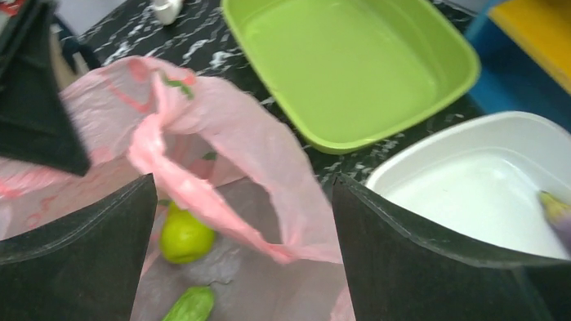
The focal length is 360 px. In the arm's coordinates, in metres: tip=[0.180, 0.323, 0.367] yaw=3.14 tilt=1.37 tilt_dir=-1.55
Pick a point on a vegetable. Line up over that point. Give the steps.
Vegetable: pixel (189, 312)
Going straight down, the gripper lands at: (275, 279)
Gap right in the image ≈ -0.099 m
Gap up in the image ≈ -0.037 m
Image right, in the arm's axes = (cos(yaw), sin(yaw)) = (cos(3.14), sin(3.14)) = (-1.000, 0.002)
Image up, in the arm's axes = (-sin(yaw), cos(yaw)) = (-0.002, -1.000)
Move = gap right · image right + gap up · image up = -0.099 · (-1.000, 0.002) + (-0.037) · (-0.002, -1.000) = (0.099, 0.037) m
New position = tip + move = (0.180, 0.323) + (0.099, 0.037) = (0.279, 0.360) m
Distance to move = √(0.099² + 0.037²) = 0.106 m
Already lined up (within 0.02 m)? 0.106 ≥ 0.02, so no
